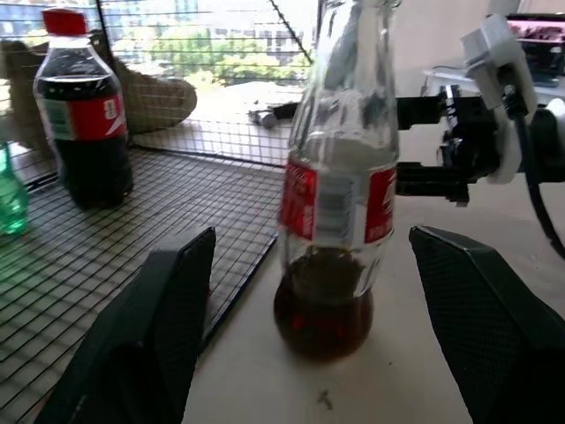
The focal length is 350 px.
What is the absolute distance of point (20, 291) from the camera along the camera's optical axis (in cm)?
21.7

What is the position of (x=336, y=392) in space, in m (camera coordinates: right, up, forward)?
(0.026, -0.089, 0.171)

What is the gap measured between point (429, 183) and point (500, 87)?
7.3cm

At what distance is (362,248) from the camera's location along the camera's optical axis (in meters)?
0.154

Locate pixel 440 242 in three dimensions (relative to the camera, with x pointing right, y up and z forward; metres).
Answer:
(0.039, -0.008, 0.087)

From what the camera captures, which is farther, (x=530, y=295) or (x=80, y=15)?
(x=80, y=15)

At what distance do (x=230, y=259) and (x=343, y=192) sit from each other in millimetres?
137

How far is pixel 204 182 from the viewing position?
371 millimetres

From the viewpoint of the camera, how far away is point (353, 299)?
6.81 inches

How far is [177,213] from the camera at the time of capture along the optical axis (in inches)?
12.31

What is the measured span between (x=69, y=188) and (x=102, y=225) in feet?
0.180

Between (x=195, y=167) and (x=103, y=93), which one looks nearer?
(x=103, y=93)

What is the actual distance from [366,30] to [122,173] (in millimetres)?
249

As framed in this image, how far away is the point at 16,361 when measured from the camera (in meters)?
0.175

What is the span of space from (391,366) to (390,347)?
0.039ft

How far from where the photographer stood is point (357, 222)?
0.147m

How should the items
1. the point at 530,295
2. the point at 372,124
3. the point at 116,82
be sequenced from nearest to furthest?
1. the point at 530,295
2. the point at 372,124
3. the point at 116,82

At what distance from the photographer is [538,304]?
0.206ft

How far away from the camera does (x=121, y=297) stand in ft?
0.218

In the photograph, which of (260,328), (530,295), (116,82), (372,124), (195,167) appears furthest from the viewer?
(195,167)

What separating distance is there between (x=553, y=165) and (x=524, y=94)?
6.1 centimetres

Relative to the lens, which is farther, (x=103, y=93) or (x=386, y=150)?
(x=103, y=93)

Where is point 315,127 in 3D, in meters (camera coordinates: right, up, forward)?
(0.013, 0.034, 0.142)
